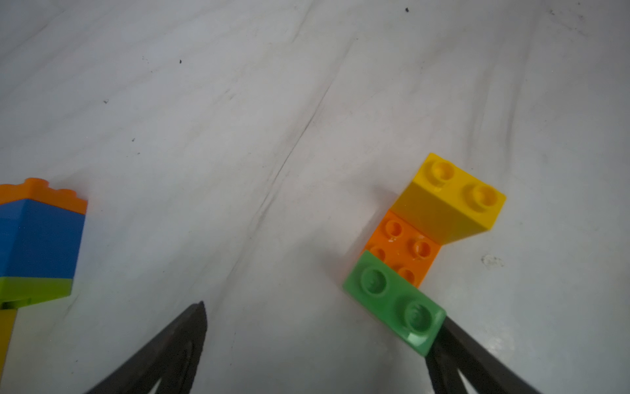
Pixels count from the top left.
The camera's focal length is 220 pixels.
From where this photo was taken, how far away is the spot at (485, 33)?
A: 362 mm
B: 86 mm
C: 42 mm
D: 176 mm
D
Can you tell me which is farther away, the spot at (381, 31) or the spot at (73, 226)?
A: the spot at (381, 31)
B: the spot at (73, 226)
A
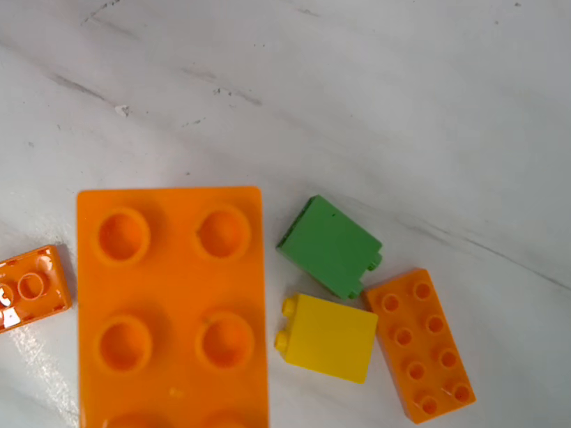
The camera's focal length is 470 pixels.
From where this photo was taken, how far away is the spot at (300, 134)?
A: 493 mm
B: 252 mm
B
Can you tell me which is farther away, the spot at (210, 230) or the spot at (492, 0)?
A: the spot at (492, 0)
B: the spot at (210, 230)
A
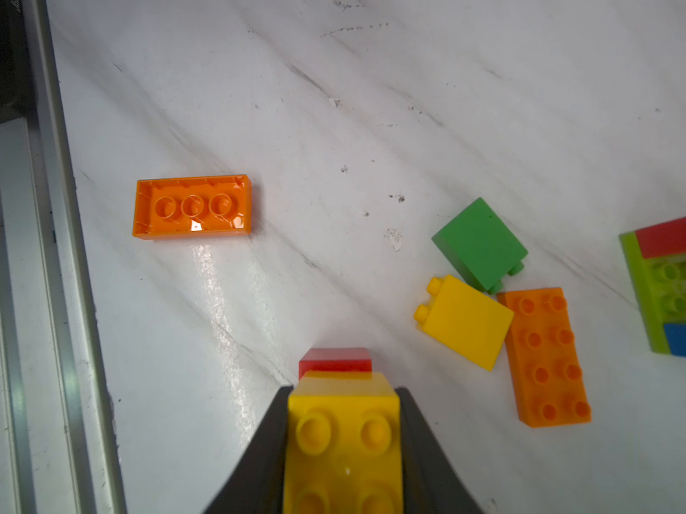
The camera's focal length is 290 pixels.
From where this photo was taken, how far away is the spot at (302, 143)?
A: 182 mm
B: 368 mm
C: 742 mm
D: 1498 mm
A
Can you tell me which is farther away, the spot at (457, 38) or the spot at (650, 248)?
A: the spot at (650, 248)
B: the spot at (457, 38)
B
